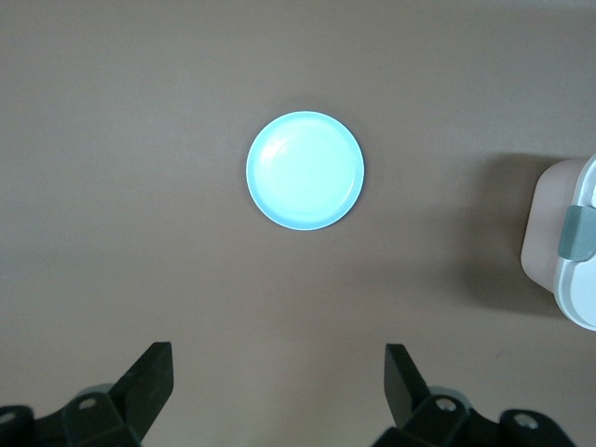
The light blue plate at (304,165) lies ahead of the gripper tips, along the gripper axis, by 426 mm.
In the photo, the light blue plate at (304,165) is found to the right of the gripper.
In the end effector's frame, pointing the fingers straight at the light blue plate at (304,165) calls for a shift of 16 mm right and 125 mm up.
